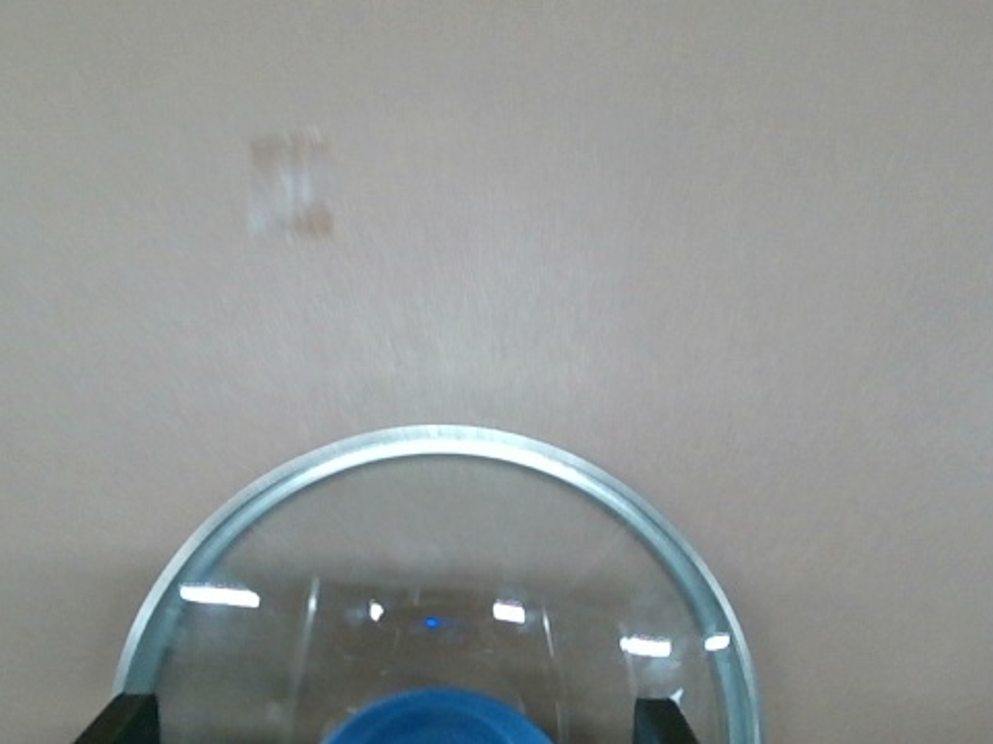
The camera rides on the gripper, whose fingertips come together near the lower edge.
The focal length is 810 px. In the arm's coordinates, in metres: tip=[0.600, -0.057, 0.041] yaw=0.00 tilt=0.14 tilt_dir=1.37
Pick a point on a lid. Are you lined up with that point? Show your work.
Lid: at (399, 560)
Spot straight below the gripper: (400, 702)
Gap right in the image ≈ -0.002 m
Gap up in the image ≈ 0.024 m
Image right, in the arm's axes = (cos(yaw), sin(yaw)) = (cos(0.00), sin(0.00)) = (1.000, 0.000)
Image up, in the arm's axes = (-sin(yaw), cos(yaw)) = (0.000, 1.000)
Move = gap right * image right + gap up * image up = -0.002 * (1.000, 0.000) + 0.024 * (0.000, 1.000) = (-0.002, 0.024) m
Target = tip + move = (0.600, -0.057) + (-0.002, 0.024) = (0.598, -0.033) m
Length of the move = sqrt((-0.002)^2 + 0.024^2) = 0.024 m
Lined up (within 0.02 m)? 0.024 >= 0.02, so no
